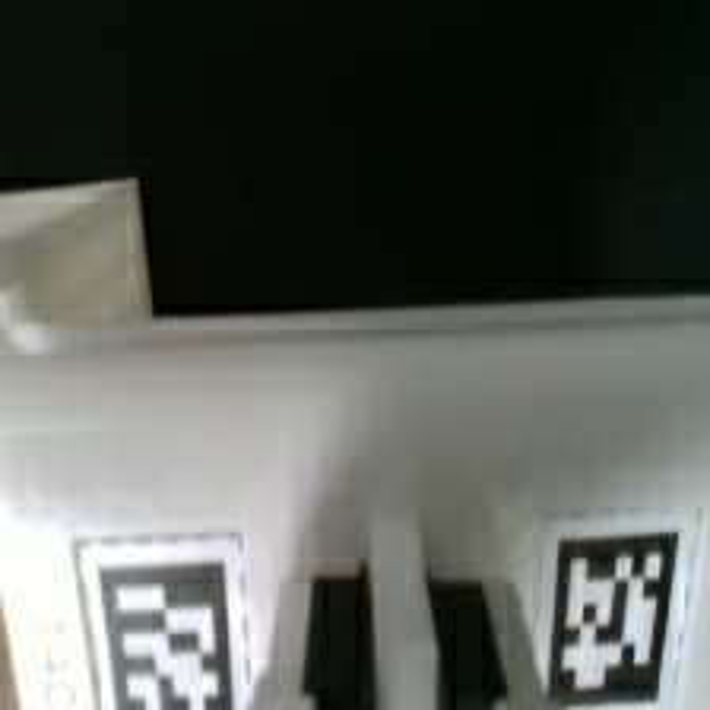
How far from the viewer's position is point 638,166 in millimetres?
122

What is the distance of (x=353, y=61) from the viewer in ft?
0.391

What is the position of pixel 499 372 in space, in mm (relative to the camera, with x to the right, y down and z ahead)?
(22, 2, 80)

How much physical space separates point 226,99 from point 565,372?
0.279 ft

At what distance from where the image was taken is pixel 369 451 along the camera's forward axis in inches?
3.22

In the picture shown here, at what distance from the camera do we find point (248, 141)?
123 millimetres

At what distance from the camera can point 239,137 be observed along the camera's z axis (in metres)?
0.123

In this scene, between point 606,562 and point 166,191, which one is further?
point 166,191

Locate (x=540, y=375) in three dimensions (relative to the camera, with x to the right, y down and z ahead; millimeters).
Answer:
(29, 2, 80)

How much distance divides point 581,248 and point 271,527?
87 millimetres

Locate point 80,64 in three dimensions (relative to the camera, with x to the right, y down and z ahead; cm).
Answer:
(-6.7, -3.8, 12.1)

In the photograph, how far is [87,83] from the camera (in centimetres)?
12.1

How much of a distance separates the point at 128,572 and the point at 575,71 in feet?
0.367

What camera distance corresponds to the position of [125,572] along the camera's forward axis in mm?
84

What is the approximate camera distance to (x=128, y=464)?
0.081m

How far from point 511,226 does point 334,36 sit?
1.99 inches

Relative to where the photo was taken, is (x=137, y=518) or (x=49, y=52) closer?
(x=137, y=518)

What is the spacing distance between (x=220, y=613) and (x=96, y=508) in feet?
0.073

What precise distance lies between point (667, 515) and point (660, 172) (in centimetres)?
5.8

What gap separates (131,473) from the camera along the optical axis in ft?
0.267

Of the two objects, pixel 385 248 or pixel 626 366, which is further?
pixel 385 248
